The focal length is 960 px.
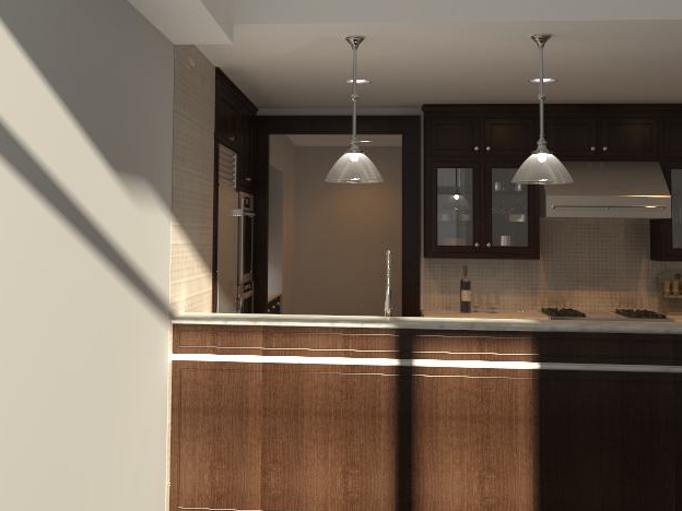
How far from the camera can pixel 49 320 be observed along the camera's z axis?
3060 millimetres

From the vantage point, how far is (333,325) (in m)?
4.89

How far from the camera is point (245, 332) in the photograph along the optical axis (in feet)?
16.2

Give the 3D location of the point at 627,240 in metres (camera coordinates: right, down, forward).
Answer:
(2.35, -0.13, 8.13)

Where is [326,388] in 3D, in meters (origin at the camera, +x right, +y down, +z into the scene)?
(-0.08, 0.66, 4.93)

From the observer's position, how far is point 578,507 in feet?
16.1

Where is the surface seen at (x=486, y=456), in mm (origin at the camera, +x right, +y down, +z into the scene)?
(709, 979, 4908)

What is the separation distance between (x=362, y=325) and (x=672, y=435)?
1570 millimetres

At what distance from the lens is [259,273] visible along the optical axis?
27.0 feet

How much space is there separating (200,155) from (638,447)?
9.22ft

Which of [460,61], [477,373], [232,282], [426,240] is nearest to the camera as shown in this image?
[477,373]

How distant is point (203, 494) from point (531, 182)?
7.77 feet

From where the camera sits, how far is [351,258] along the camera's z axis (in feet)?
38.5

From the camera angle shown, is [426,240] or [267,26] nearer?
[267,26]

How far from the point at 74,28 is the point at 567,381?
2.96 metres

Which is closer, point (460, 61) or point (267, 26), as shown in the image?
point (267, 26)

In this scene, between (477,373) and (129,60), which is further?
(477,373)

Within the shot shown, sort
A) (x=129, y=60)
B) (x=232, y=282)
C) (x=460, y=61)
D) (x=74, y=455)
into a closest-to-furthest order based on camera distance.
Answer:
1. (x=74, y=455)
2. (x=129, y=60)
3. (x=460, y=61)
4. (x=232, y=282)

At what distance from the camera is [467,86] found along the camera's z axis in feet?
22.7

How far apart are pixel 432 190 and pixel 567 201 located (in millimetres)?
1059

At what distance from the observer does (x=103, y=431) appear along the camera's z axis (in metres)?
3.72

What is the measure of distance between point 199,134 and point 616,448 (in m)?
2.79

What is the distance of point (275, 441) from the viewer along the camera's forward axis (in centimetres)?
494
